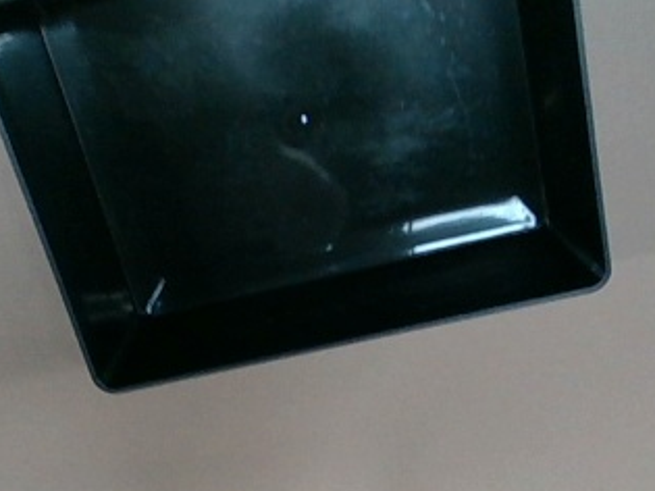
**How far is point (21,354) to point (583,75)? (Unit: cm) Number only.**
43.6

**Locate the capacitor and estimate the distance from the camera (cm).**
not in this picture

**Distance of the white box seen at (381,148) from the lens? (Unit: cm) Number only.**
not in view

